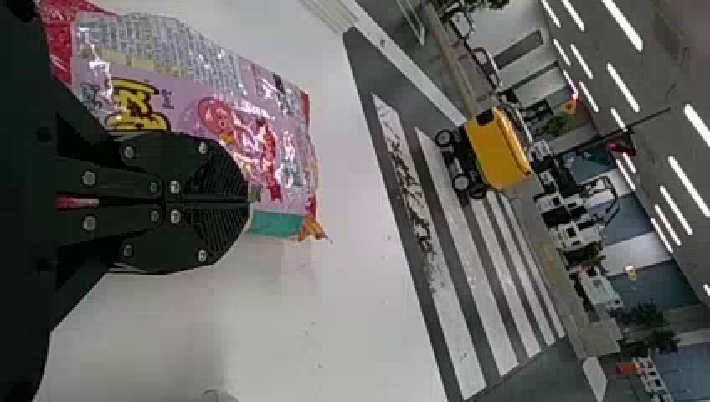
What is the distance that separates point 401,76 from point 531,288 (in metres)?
3.103

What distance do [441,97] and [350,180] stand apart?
16.435 ft

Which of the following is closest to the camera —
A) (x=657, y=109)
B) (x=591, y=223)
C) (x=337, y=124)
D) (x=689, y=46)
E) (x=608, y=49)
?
(x=337, y=124)

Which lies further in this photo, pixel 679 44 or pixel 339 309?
pixel 679 44

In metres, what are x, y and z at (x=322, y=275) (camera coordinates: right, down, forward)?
(-0.038, 0.075, 0.361)

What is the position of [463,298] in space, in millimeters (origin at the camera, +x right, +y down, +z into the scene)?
(748, 729, 2656)

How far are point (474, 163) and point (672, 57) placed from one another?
3.446 m

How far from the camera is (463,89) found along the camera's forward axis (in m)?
6.793

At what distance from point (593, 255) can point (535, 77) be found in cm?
651.6

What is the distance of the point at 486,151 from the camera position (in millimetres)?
3588

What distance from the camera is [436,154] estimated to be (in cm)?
370.0

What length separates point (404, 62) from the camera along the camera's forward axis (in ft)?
13.907

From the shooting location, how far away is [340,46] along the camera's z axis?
2.206ft

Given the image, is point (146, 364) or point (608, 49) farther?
point (608, 49)

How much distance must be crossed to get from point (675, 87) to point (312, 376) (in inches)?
265.99

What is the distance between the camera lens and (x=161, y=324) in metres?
0.222

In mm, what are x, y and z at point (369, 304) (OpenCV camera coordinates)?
(9, 116, 403)

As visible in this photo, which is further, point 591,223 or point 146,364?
point 591,223

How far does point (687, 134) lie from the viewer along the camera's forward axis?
551.6 centimetres

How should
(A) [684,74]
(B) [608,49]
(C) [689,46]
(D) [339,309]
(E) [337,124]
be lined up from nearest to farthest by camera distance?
(D) [339,309] → (E) [337,124] → (C) [689,46] → (A) [684,74] → (B) [608,49]

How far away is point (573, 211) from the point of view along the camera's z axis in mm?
8508

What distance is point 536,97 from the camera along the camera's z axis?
12834 millimetres

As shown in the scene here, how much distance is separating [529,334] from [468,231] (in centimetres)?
131.4
